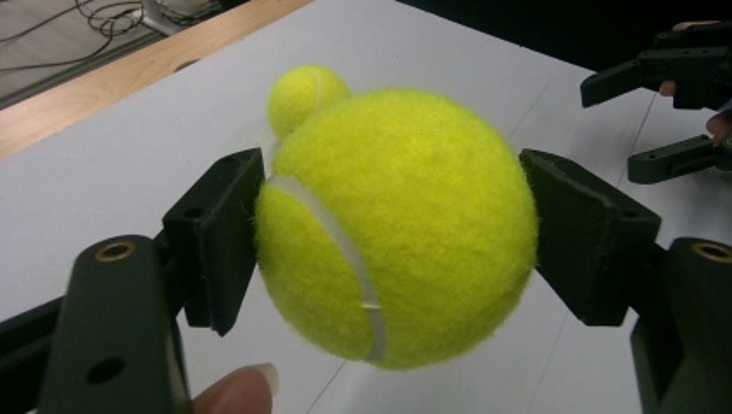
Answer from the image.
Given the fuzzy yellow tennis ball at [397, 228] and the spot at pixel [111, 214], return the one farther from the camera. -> the spot at pixel [111, 214]
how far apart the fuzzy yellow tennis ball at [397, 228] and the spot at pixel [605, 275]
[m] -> 0.046 m
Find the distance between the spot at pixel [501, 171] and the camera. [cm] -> 8.5 cm
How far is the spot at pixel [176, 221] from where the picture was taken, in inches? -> 2.9 in
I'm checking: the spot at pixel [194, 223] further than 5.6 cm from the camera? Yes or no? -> yes
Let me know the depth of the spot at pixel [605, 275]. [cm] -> 8.0 cm
